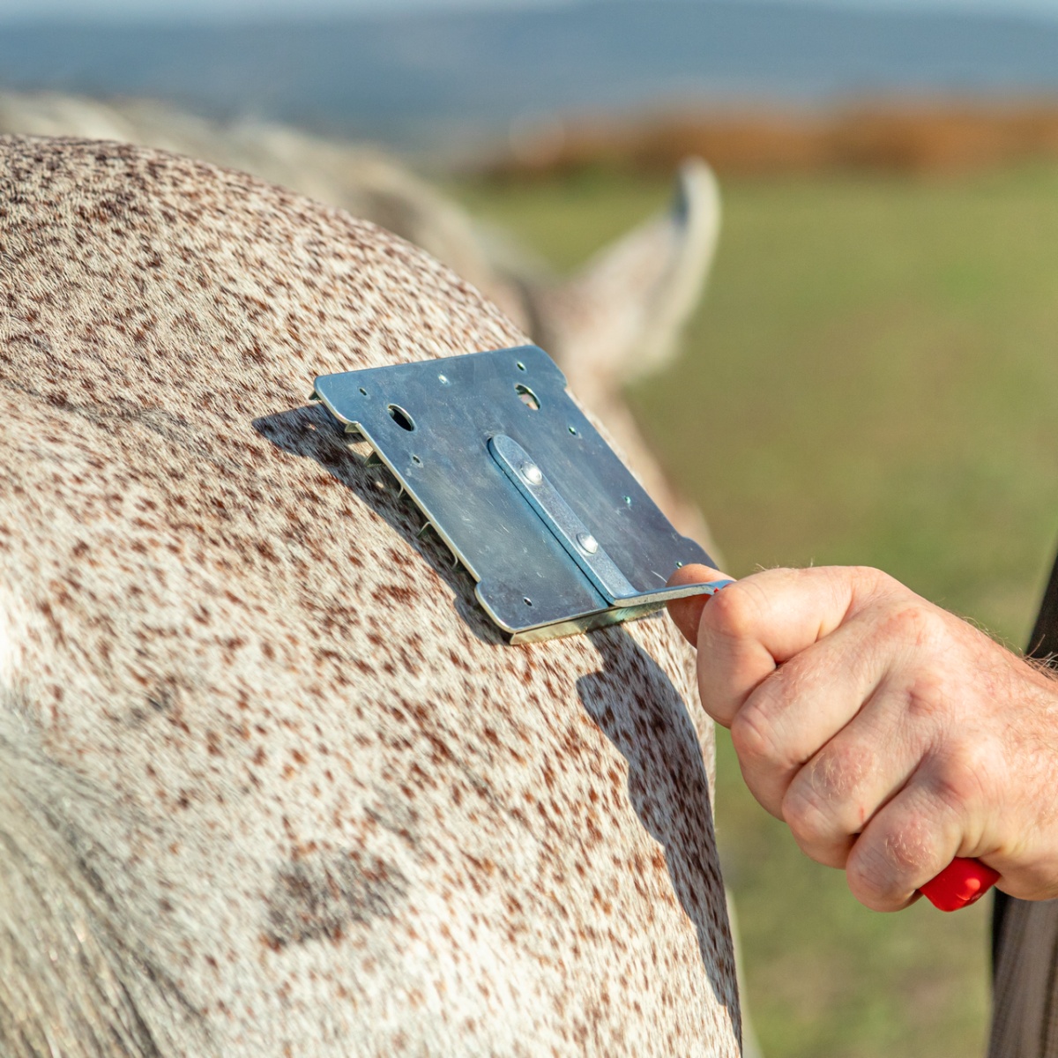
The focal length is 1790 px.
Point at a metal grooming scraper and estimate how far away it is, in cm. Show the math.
Location: (519, 488)
Endpoints: (376, 367), (656, 608)
Size in pixels = sqrt((656 - 376)**2 + (608 - 367)**2) = 369 px
Physical size ~ 12.5 cm
Depth = focal length * physical size / size in pixels = 1790 * 12.5 / 369 = 60.6 cm
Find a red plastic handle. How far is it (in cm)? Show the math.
Location: (959, 884)
Endpoints: (926, 898), (998, 871)
Size in pixels = sqrt((998 - 926)**2 + (898 - 871)**2) = 77 px
Physical size ~ 2.6 cm
Depth = focal length * physical size / size in pixels = 1790 * 2.6 / 77 = 60.4 cm
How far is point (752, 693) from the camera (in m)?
0.601
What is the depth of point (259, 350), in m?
0.624
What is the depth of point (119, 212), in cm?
65.2
